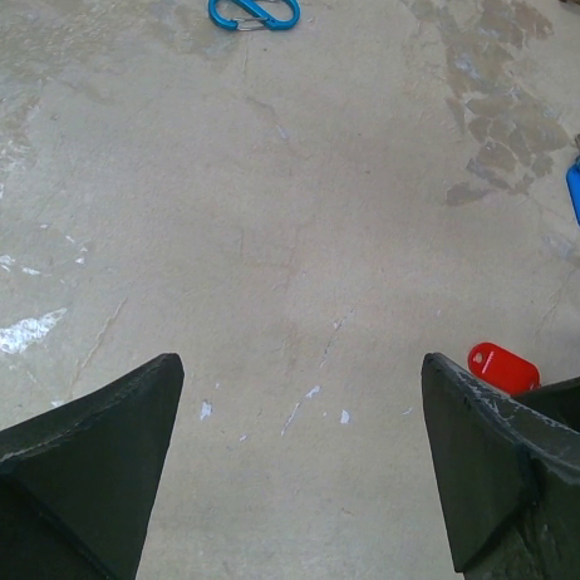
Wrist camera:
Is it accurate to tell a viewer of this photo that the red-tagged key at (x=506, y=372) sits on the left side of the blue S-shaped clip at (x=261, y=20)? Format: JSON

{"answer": "no"}

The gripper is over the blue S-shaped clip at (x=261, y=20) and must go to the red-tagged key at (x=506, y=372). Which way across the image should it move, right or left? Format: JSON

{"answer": "right"}

